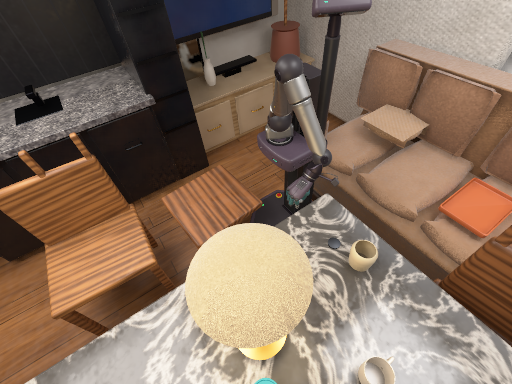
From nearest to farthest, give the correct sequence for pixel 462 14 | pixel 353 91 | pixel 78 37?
pixel 462 14 < pixel 78 37 < pixel 353 91

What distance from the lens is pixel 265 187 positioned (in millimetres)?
2454

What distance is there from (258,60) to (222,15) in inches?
26.54

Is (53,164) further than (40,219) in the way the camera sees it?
Yes

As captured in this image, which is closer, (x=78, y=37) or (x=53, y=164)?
(x=53, y=164)

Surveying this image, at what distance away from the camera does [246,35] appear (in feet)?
9.473

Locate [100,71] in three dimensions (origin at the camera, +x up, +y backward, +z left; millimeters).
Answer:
(1065, -2321, 1374)

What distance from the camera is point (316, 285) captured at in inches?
42.65

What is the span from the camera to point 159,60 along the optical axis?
5.988 ft

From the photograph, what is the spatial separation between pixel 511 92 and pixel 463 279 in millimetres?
1114

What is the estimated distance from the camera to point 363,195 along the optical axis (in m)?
1.780

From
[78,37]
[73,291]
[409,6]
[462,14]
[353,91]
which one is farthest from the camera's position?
[353,91]

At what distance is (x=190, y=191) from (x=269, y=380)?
4.088ft

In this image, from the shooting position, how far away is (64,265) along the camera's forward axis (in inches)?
58.85

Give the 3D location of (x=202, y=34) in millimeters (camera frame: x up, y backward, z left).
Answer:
(1372, -2289, 466)

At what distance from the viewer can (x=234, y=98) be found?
8.562 feet

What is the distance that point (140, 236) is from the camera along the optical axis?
62.57 inches

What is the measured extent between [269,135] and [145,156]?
1.296 m

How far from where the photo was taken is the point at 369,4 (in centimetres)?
79.5

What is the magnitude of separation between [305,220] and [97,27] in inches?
88.36

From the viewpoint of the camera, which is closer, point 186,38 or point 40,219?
point 40,219

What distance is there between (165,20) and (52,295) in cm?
175.4

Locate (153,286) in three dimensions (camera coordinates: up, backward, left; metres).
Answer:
(-0.683, -1.898, 0.740)
